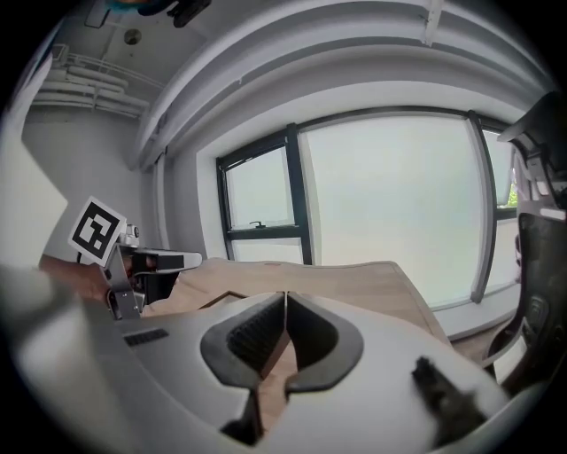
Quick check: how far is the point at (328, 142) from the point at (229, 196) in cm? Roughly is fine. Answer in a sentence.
The distance from the point at (328, 142) to the point at (229, 196) is 114 cm.
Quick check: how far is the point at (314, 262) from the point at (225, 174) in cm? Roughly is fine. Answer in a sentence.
The distance from the point at (314, 262) to the point at (225, 174) is 132 cm.
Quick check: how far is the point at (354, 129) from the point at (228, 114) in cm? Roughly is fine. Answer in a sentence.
The distance from the point at (354, 129) to the point at (228, 114) is 108 cm.
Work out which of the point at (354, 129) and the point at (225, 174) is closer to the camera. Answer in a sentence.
Comparing how far the point at (354, 129) and the point at (225, 174) are from the camera, the nearer is the point at (354, 129).
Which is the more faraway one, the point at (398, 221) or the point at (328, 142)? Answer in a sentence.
Of the point at (398, 221) and the point at (328, 142), the one with the larger depth is the point at (328, 142).
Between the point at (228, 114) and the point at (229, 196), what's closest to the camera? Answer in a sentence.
Of the point at (228, 114) and the point at (229, 196), nearest the camera position is the point at (228, 114).
